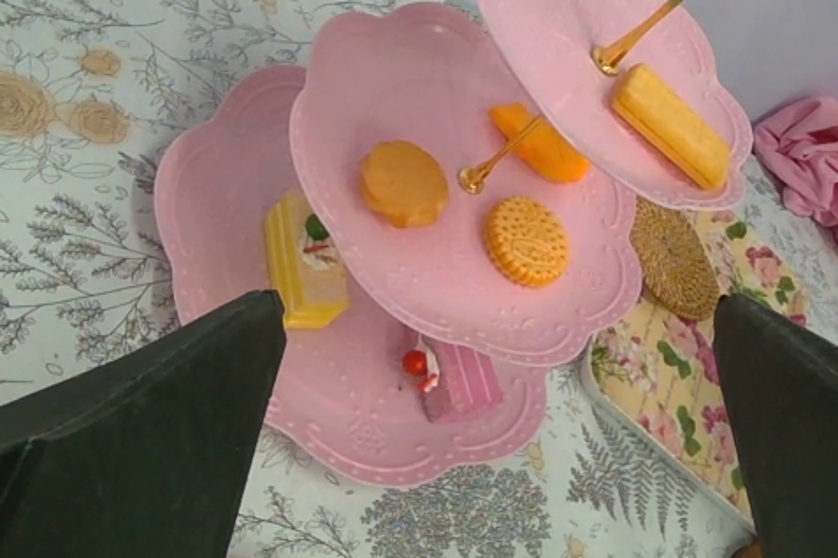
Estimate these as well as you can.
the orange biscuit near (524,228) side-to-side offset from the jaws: Right: 1 cm
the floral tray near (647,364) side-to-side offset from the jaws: Right: 10 cm
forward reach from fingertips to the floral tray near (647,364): 19 cm
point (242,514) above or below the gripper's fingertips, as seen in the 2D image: Below
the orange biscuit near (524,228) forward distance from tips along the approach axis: 15 cm
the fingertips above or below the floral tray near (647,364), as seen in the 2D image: Above
